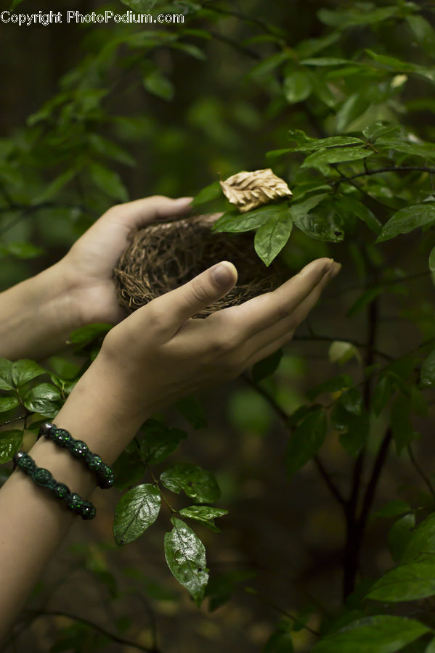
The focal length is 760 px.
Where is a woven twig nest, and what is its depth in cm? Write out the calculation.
Position in the image: (186, 260)
Edges: (116, 265), (280, 266)
Apparent size = √((280 − 116)² + (266 − 265)²) = 164 px
Physical size ≈ 12.6 cm
Distance = focal length × physical size / apparent size = 760 × 12.6 / 164 = 58.4 cm
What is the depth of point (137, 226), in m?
0.60
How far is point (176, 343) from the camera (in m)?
0.46
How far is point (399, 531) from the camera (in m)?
0.49
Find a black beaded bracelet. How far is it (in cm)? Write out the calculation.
Position in the image: (54, 485)
Edges: (14, 455), (94, 516)
Apparent size = √((94 − 14)² + (516 − 455)²) = 101 px
Physical size ≈ 5.9 cm
Distance = focal length × physical size / apparent size = 760 × 5.9 / 101 = 44.4 cm
